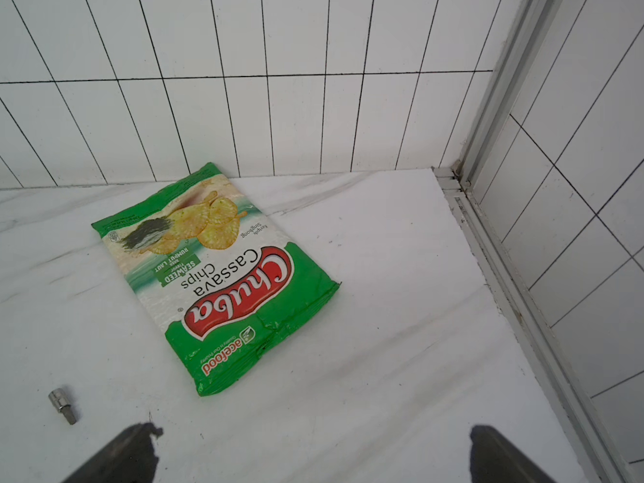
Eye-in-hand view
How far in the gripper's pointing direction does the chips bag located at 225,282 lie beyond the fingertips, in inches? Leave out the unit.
10.4

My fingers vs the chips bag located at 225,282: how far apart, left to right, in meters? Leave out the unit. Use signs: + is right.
-0.105

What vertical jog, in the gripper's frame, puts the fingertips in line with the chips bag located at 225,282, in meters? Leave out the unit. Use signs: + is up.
-0.106

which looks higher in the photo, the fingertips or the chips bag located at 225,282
the chips bag located at 225,282

